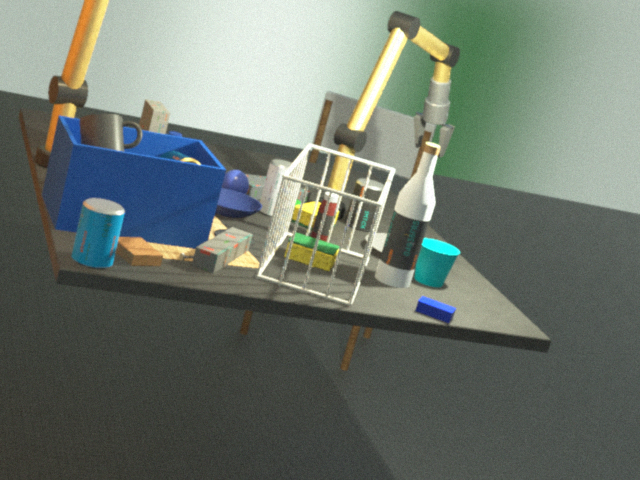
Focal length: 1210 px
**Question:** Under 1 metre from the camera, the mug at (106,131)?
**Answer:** No.

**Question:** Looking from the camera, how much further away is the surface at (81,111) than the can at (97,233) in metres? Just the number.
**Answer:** 4.64

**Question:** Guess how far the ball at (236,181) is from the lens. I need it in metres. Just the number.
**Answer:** 2.77

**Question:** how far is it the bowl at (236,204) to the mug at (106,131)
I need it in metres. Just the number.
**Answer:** 0.50

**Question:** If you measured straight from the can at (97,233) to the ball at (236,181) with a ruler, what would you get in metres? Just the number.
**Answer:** 0.69

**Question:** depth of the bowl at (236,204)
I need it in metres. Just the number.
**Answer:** 2.73

